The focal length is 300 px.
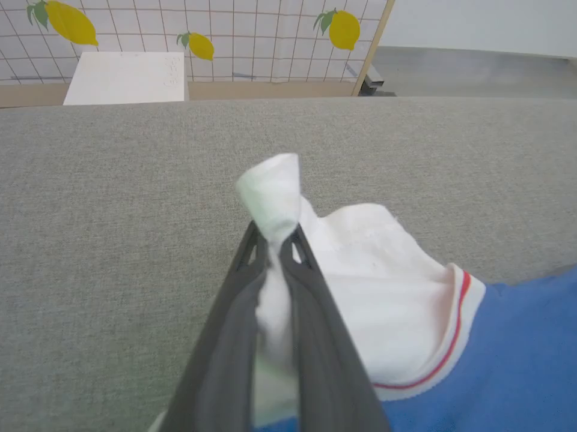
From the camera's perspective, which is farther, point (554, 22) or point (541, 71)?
point (541, 71)

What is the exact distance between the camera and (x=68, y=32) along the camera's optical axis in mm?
533

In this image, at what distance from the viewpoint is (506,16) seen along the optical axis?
36.18 inches

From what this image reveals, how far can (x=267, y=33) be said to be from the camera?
2.095 ft

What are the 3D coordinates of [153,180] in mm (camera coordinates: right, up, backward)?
(-84, 23, -175)

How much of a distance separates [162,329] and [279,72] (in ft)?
2.40

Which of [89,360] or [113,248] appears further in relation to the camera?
[113,248]

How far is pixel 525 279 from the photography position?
179 millimetres

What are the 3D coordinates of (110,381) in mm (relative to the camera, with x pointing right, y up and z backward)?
(-74, -69, -116)

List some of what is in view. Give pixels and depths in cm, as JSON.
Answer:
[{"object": "white box", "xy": [126, 78], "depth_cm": 55.2}, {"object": "tiled lemon-print wall", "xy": [240, 36], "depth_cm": 62.9}]

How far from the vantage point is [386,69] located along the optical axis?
99.5cm

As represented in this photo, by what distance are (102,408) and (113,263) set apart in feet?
0.21

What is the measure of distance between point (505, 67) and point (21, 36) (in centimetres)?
147.1

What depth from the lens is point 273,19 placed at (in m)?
0.61

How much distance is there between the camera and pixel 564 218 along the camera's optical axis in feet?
0.70

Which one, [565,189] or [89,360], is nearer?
[89,360]

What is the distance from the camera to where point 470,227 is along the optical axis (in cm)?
19.4

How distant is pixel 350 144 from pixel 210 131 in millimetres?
106
